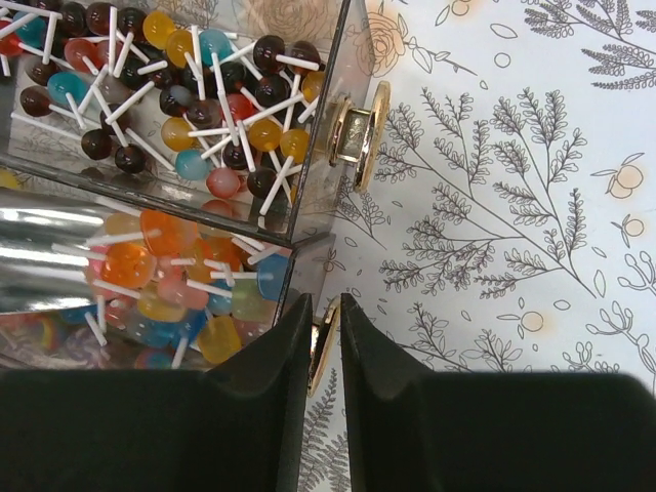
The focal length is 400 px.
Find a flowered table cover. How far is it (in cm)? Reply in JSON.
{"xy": [495, 248], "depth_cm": 17.3}
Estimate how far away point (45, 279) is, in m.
0.16
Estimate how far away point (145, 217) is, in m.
0.16
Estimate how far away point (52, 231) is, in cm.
16.0
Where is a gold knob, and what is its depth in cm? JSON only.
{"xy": [356, 133], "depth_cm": 13.8}
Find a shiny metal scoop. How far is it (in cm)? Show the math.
Pixel: (42, 279)
Opposite edges: (55, 197), (55, 309)
Size in pixels = 309 - 197 = 112 px
Actual size ~ 4.6 cm
Distance = focal length * actual size / size in pixels = 400 * 4.6 / 112 = 16.4 cm
